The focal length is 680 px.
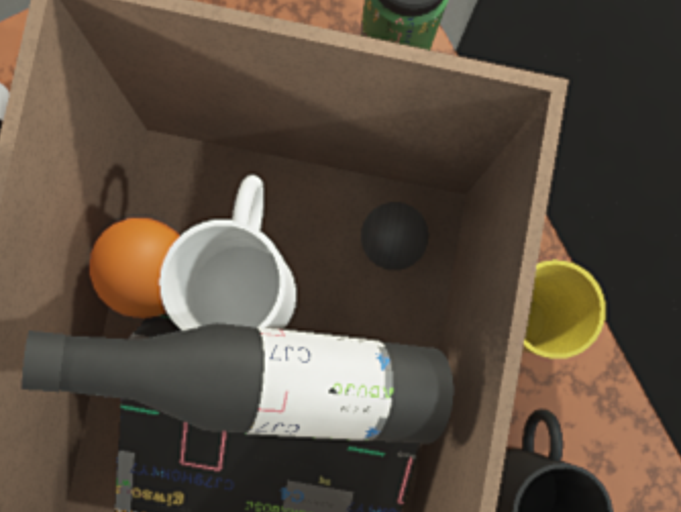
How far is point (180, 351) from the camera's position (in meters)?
0.353

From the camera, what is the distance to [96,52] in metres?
0.472

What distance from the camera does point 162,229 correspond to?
1.593ft

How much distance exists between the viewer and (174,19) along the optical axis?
1.336 feet

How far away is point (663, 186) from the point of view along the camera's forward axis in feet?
2.971

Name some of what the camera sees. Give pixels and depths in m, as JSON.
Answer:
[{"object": "cup", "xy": [563, 311], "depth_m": 0.557}, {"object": "bottle", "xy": [257, 380], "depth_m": 0.355}, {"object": "mug", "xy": [229, 272], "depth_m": 0.487}]

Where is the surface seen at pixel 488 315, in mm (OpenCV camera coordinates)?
(94, 38, 433)

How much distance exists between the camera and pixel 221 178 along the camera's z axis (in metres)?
0.606

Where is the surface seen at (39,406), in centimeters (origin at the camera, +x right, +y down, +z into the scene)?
(-20.7, 10.4, 46.6)

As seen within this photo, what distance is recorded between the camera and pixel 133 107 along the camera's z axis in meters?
0.561

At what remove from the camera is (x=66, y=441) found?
1.730ft

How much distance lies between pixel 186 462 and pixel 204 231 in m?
0.177
